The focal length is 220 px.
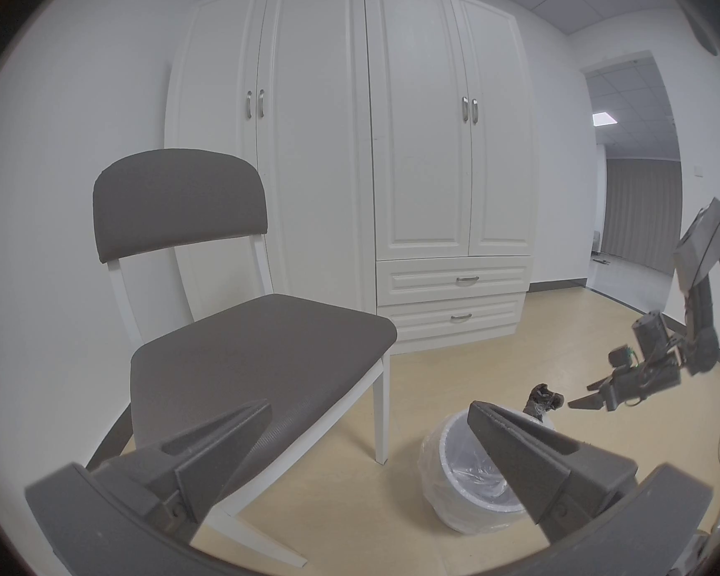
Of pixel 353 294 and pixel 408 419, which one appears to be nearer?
pixel 408 419

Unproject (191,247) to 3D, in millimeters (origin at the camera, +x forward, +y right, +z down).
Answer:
(708, -653, -162)

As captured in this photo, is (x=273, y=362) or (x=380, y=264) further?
(x=380, y=264)

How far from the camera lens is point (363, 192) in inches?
28.73

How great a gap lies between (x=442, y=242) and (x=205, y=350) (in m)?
0.83

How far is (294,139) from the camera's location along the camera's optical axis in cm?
64.3

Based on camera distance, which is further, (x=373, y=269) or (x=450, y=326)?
(x=450, y=326)

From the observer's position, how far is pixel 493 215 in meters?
0.80

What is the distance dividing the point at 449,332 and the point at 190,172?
1.09m

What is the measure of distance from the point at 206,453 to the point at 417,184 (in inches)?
33.77

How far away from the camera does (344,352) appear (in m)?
0.28

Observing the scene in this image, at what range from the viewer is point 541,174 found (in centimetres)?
128.7

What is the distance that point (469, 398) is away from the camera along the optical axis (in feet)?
2.20

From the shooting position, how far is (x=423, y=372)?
2.746 ft

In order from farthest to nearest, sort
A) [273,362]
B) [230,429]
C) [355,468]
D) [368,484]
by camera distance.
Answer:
[355,468], [368,484], [273,362], [230,429]

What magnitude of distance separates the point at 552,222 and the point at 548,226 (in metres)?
0.06

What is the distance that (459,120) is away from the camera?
66.5 cm

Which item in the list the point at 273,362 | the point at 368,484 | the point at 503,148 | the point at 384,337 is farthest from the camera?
the point at 503,148

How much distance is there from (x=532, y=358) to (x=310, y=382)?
3.534ft

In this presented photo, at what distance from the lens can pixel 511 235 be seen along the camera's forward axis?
0.84 metres

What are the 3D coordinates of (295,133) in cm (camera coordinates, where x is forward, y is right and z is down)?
(63.6, -22.4, -53.2)

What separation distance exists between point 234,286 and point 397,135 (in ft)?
2.73

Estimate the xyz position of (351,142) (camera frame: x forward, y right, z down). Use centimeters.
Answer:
(66.8, -3.1, -50.6)
